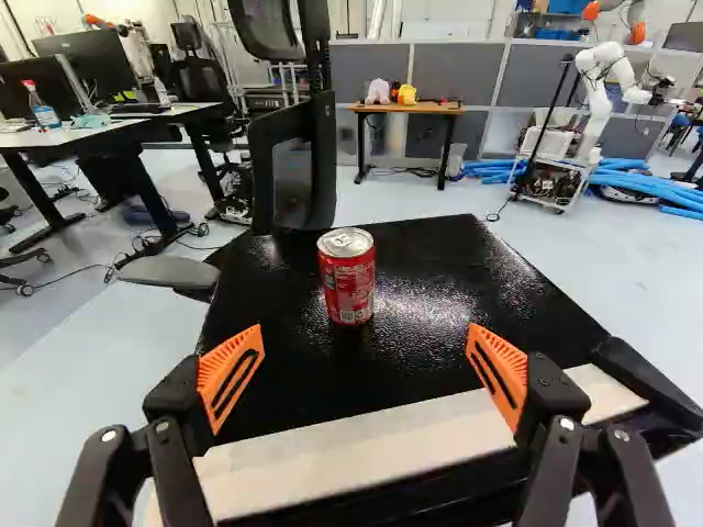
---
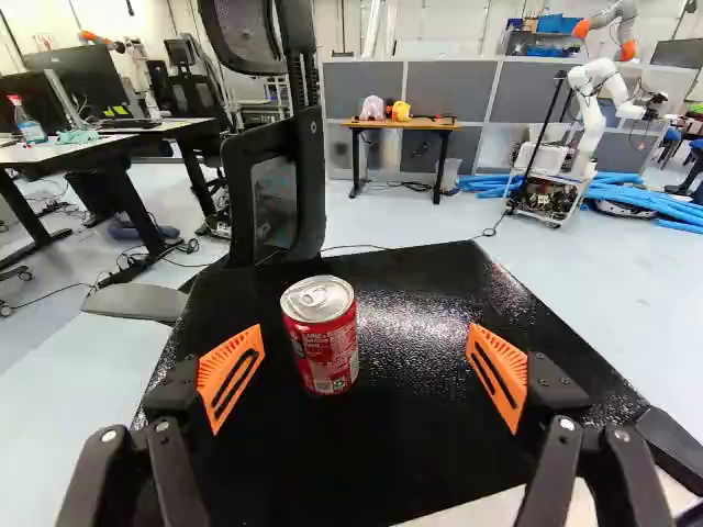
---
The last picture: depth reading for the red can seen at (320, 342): 19cm
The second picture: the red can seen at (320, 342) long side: 11cm
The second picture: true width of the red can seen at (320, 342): 5cm
